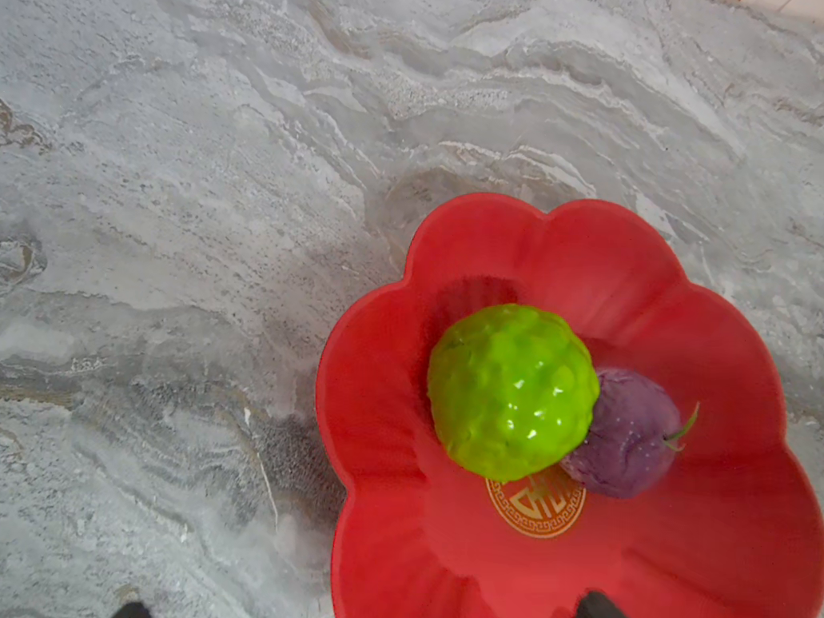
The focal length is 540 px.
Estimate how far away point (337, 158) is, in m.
0.30
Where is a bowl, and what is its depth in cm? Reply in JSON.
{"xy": [466, 563], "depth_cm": 25.5}
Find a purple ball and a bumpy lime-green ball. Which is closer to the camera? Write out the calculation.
Purple ball: pixel (626, 453), depth ≈ 24.3 cm
Bumpy lime-green ball: pixel (514, 390), depth ≈ 21.5 cm
Compare the depths: 21.5 < 24.3
Answer: bumpy lime-green ball
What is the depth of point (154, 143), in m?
0.28
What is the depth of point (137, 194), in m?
0.27
